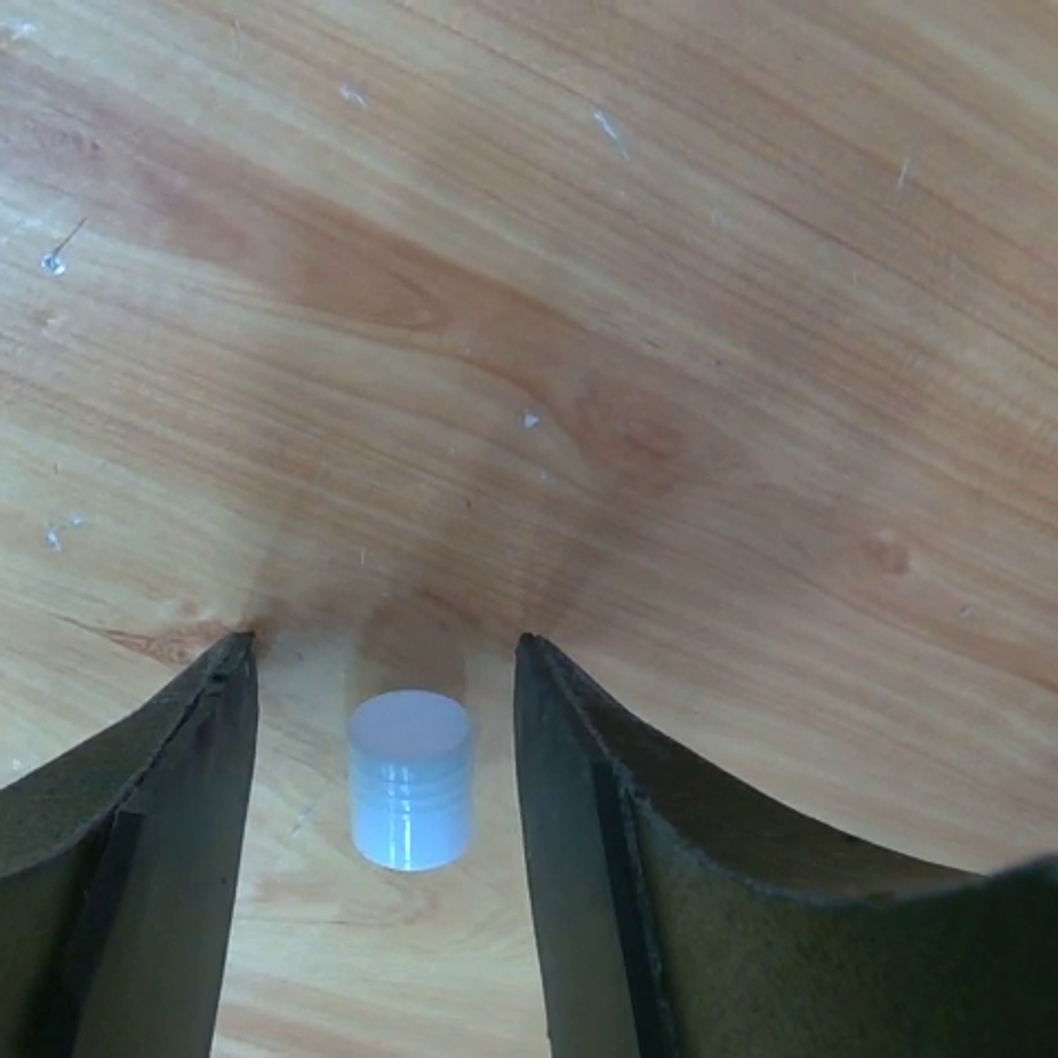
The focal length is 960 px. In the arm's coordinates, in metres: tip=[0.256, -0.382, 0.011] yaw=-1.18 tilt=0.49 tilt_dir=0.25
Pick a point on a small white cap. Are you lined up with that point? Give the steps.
Small white cap: pixel (411, 728)
Going straight down, the gripper lands at: (381, 638)
Offset right in the image ≈ 0.005 m
Offset up in the image ≈ -0.013 m
Image right, in the arm's axes = (cos(yaw), sin(yaw)) = (cos(-1.18), sin(-1.18)) = (0.381, -0.925)
Image up, in the arm's axes = (-sin(yaw), cos(yaw)) = (0.925, 0.381)
Move = offset right · image right + offset up · image up = 0.005 · (0.381, -0.925) + (-0.013) · (0.925, 0.381) = (-0.010, -0.010) m
Target = tip + move = (0.256, -0.382) + (-0.010, -0.010) = (0.246, -0.392) m
Length of the move = √((-0.010)² + (-0.010)²) = 0.014 m
Lined up (within 0.02 m)? 0.014 < 0.02, so yes
